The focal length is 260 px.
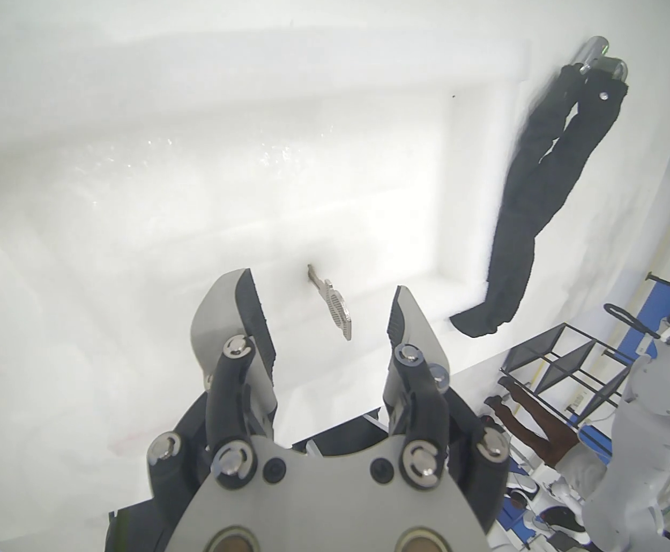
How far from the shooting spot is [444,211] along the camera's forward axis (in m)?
0.202

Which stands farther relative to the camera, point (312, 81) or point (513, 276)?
point (513, 276)

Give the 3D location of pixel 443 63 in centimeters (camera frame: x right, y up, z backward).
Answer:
(6.7, 13.2, -15.9)

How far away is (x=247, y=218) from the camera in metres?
0.130

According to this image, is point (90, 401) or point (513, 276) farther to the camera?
point (513, 276)

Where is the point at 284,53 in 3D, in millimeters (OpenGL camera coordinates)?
(-23, 103, -118)

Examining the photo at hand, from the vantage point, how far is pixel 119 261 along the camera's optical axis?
11.0 cm

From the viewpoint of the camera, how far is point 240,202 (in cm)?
12.6

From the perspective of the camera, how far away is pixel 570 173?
0.199 meters

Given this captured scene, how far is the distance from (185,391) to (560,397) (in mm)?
3918

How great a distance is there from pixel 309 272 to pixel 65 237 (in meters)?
0.113

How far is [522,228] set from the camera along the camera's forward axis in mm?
220

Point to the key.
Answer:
[337, 311]

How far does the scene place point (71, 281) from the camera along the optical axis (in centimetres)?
10.3

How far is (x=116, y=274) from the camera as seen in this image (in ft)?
0.363

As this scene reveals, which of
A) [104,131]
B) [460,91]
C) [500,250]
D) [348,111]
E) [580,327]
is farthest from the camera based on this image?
[580,327]

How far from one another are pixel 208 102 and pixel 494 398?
9.992 ft

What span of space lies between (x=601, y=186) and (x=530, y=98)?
0.212 metres
